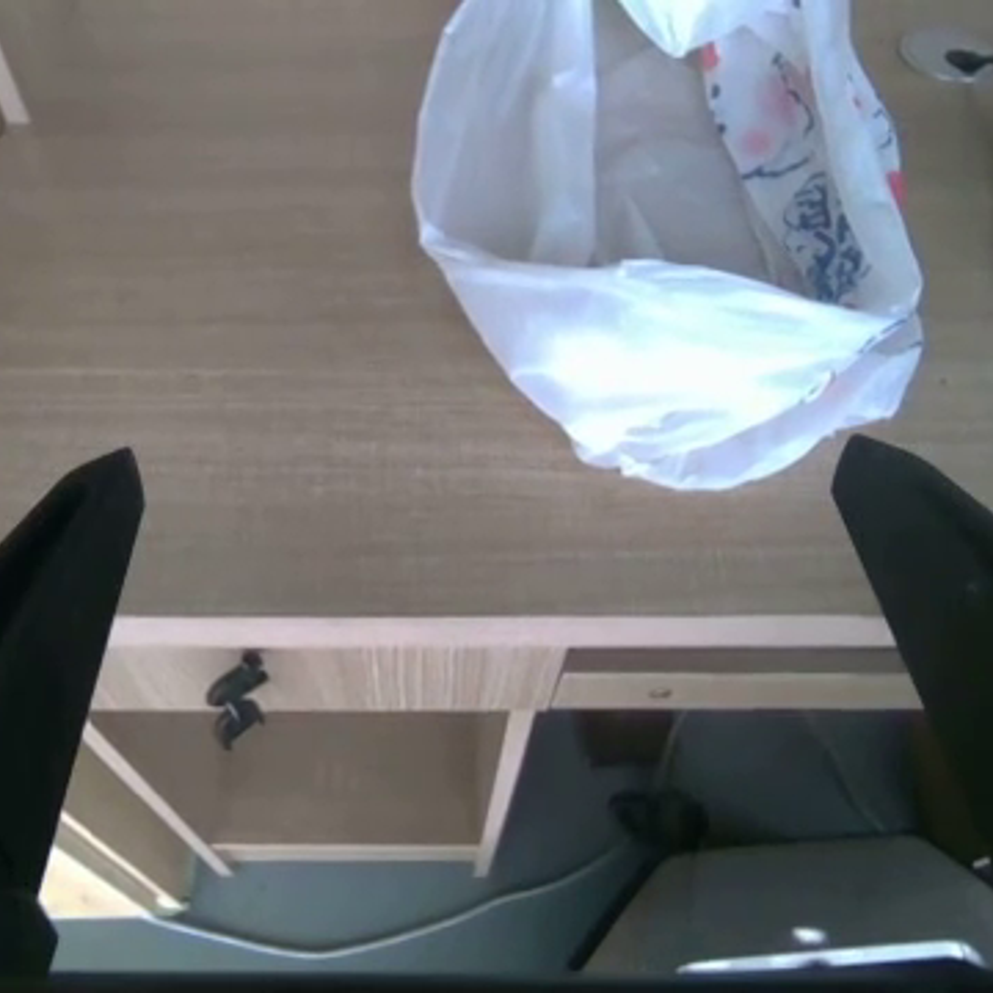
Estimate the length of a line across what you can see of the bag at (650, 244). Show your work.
True size ≈ 21.1 cm
Edge pixels: (423, 244), (908, 244)
Apparent size = 908 − 423 = 485 px
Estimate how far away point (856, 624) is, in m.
0.36
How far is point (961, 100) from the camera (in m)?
0.55
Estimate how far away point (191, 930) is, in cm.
95.1
